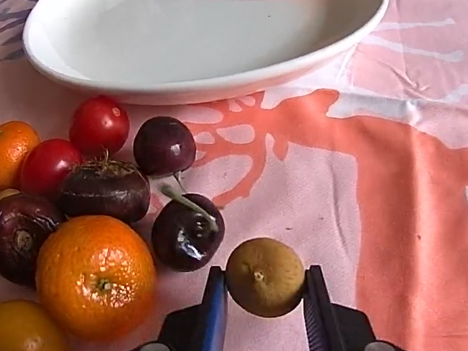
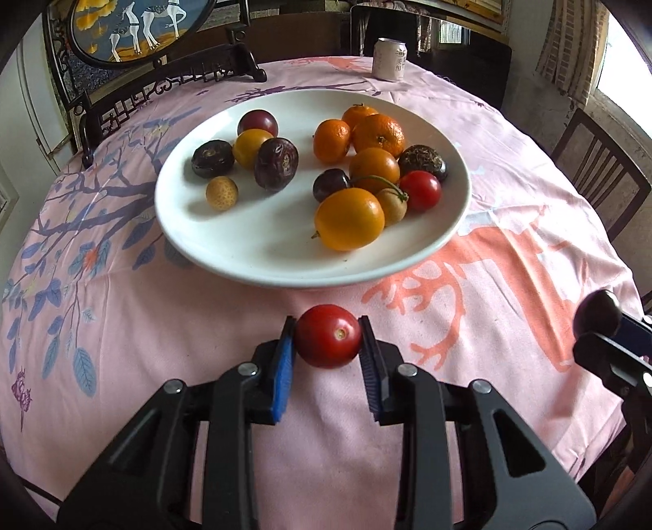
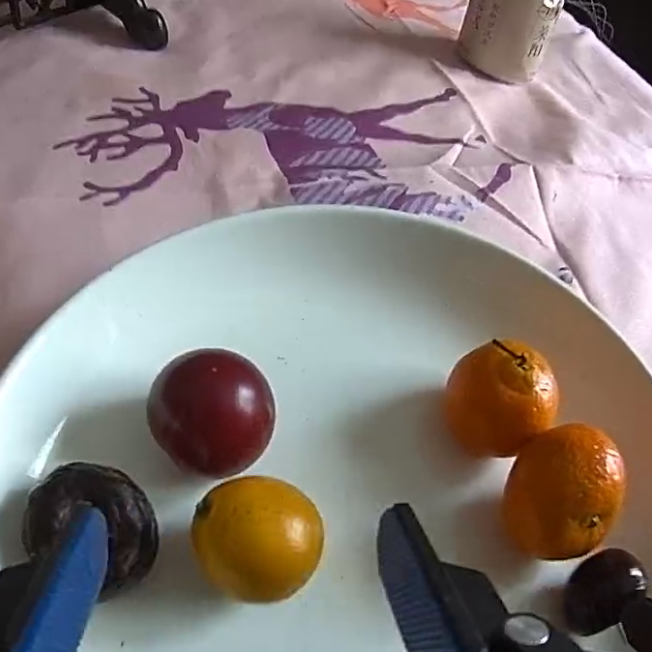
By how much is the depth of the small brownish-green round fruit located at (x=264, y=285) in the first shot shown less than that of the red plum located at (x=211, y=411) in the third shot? 6 centimetres
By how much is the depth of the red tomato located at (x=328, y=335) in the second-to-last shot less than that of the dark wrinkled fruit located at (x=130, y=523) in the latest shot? 6 centimetres
